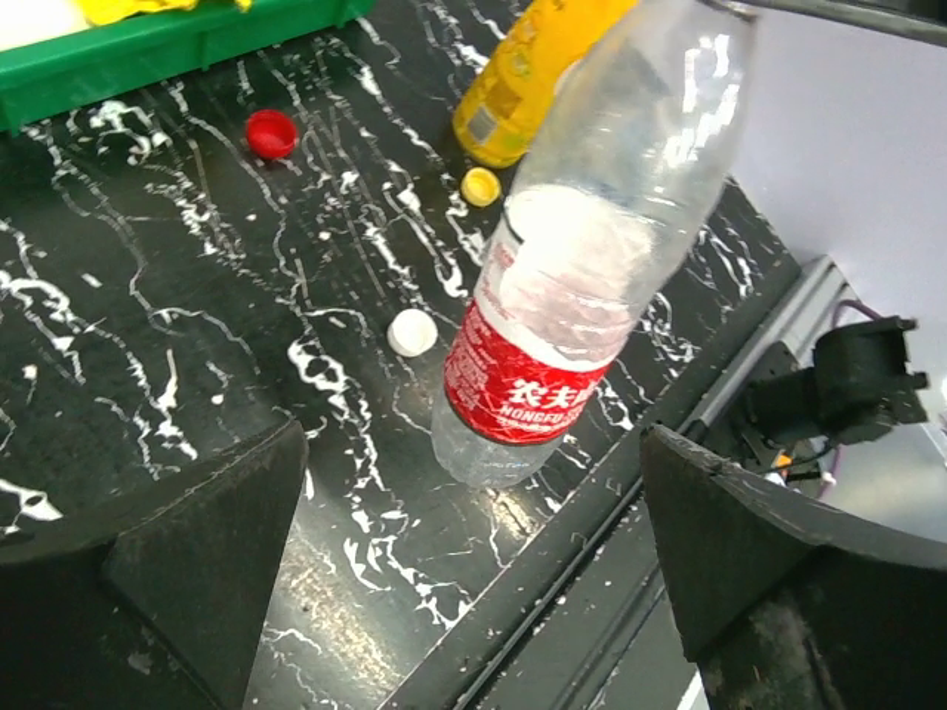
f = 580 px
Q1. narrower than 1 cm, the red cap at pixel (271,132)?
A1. No.

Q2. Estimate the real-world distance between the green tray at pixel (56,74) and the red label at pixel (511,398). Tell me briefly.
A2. 30.8 cm

